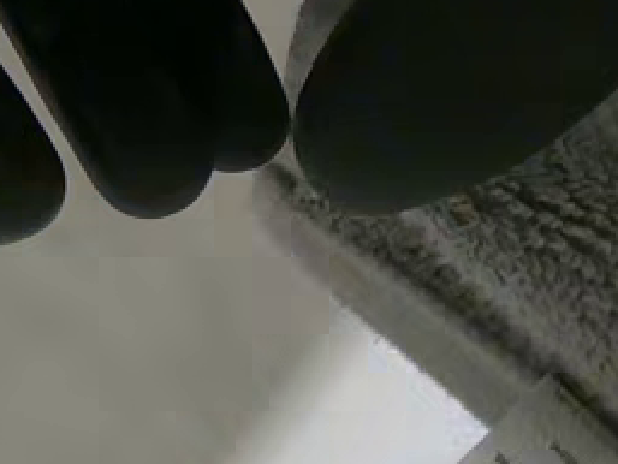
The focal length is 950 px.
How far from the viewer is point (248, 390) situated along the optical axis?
637 mm

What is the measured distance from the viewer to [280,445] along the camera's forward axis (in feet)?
1.821

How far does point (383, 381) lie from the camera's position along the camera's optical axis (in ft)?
1.746

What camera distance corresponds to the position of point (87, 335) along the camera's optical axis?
0.602 metres

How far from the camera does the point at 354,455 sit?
0.499 metres

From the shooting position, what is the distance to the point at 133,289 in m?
0.610

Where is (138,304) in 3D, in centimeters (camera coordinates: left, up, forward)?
(11.2, -4.7, 61.2)

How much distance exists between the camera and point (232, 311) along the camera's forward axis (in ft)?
2.085

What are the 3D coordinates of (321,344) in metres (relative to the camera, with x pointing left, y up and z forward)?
(-0.007, -0.073, 0.613)

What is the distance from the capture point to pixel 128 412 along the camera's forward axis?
0.617 m

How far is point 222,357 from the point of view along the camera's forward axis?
2.088ft
